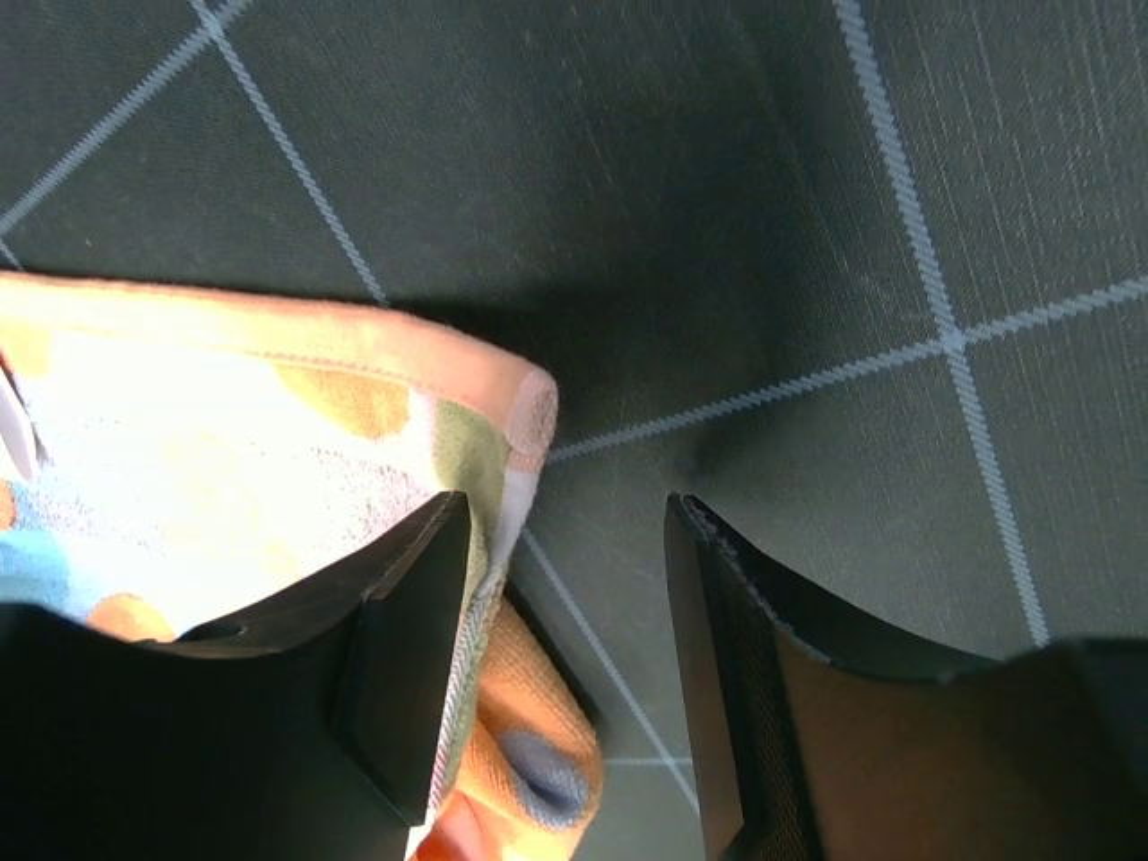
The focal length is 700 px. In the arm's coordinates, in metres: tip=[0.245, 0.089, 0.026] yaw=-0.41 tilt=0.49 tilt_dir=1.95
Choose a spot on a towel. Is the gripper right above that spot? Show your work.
Towel: pixel (228, 440)
Where the gripper would land: (589, 474)
Gap right in the image ≈ -0.107 m
Gap up in the image ≈ -0.013 m, after correcting for the viewing angle (in raw pixels, the point is above the landing spot)
Image right, in the arm's axes = (cos(yaw), sin(yaw)) = (cos(-0.41), sin(-0.41)) = (0.917, -0.399)
Image up, in the arm's axes = (-sin(yaw), cos(yaw)) = (0.399, 0.917)
Move = gap right × image right + gap up × image up = -0.107 × (0.917, -0.399) + (-0.013) × (0.399, 0.917) = (-0.103, 0.031) m
Goal = tip + move = (0.245, 0.089) + (-0.103, 0.031) = (0.142, 0.120) m
Length of the move = √((-0.103)² + 0.031²) = 0.108 m
Lined up (within 0.02 m)? 0.108 ≥ 0.02, so no
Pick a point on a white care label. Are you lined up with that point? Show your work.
White care label: pixel (18, 452)
Where the gripper would land: (589, 474)
Gap right in the image ≈ -0.203 m
Gap up in the image ≈ -0.037 m, after correcting for the viewing angle (in raw pixels, the point is above the landing spot)
Image right, in the arm's axes = (cos(yaw), sin(yaw)) = (cos(-0.41), sin(-0.41)) = (0.917, -0.399)
Image up, in the arm's axes = (-sin(yaw), cos(yaw)) = (0.399, 0.917)
Move = gap right × image right + gap up × image up = -0.203 × (0.917, -0.399) + (-0.037) × (0.399, 0.917) = (-0.201, 0.047) m
Goal = tip + move = (0.245, 0.089) + (-0.201, 0.047) = (0.044, 0.136) m
Length of the move = √((-0.201)² + 0.047²) = 0.206 m
Lined up (within 0.02 m)? 0.206 ≥ 0.02, so no
